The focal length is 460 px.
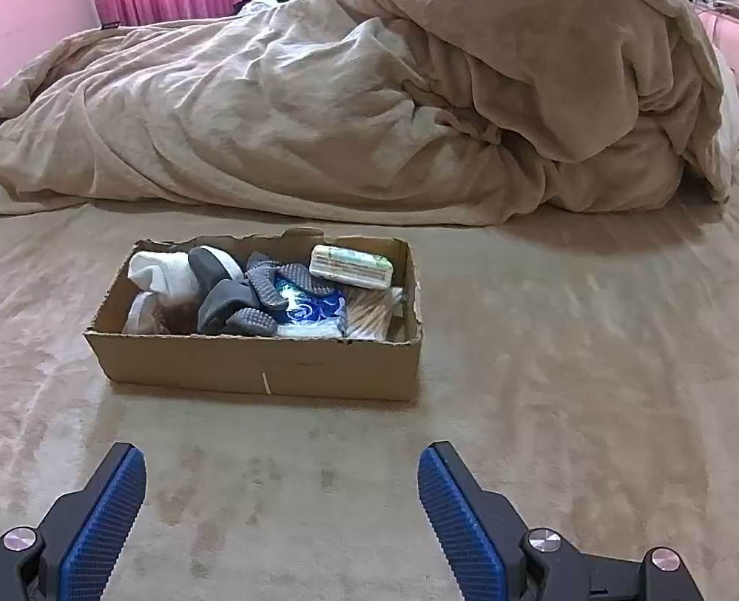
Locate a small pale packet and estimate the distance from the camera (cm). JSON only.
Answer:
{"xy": [352, 269], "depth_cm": 35.7}

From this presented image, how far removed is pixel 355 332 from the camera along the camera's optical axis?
34.6 cm

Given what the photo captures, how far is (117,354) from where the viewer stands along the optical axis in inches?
12.31

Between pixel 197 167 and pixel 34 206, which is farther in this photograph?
pixel 34 206

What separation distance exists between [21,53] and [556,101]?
251.8 centimetres

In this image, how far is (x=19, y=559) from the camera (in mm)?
54

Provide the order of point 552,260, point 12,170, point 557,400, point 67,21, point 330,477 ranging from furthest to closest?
point 67,21, point 12,170, point 552,260, point 557,400, point 330,477

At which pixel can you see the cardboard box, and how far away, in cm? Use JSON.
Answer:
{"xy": [260, 367], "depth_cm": 31.6}

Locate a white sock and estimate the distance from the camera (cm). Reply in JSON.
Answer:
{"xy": [163, 274], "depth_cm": 32.2}

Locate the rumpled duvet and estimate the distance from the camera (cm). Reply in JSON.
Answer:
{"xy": [363, 86], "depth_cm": 45.9}

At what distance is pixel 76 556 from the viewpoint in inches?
2.40

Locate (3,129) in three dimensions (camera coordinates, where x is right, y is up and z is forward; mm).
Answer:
(-624, 323, 569)

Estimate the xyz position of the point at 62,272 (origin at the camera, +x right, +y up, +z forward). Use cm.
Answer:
(-37.7, 4.0, 47.2)

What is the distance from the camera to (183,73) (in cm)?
56.3

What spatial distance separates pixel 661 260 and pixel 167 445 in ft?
1.926

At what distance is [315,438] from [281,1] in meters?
1.188

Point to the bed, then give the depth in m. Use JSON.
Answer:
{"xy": [548, 374], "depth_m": 0.366}

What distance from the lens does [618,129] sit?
441 mm

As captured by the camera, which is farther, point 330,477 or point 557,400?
point 557,400

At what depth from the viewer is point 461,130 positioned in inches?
20.63

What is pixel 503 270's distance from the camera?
472mm

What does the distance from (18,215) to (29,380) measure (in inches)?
17.40
